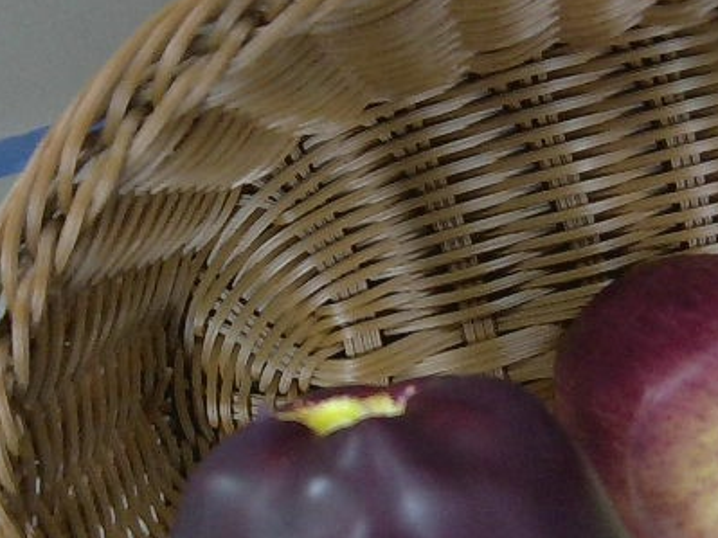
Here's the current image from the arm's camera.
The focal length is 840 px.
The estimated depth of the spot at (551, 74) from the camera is 9.0 in.
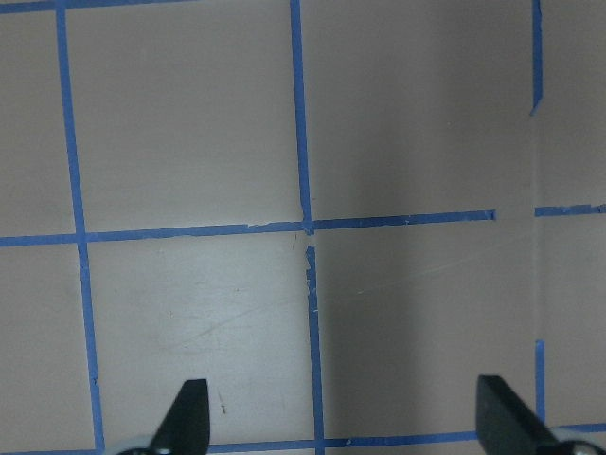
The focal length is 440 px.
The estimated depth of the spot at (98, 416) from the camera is 18.9 in.
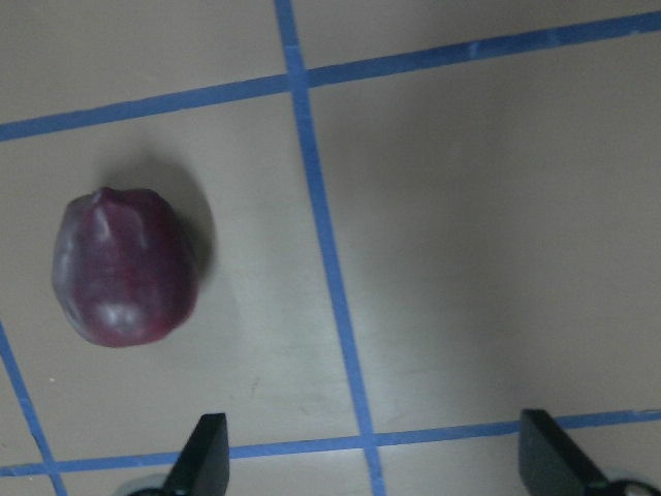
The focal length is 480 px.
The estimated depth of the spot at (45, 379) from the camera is 13.2 in.
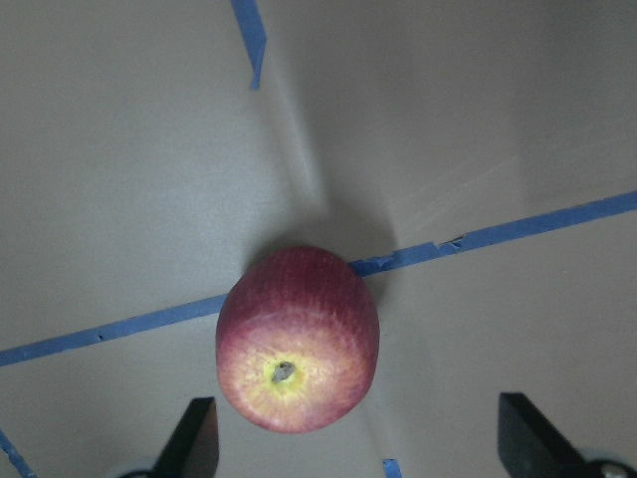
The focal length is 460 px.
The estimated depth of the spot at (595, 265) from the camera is 9.1 in.
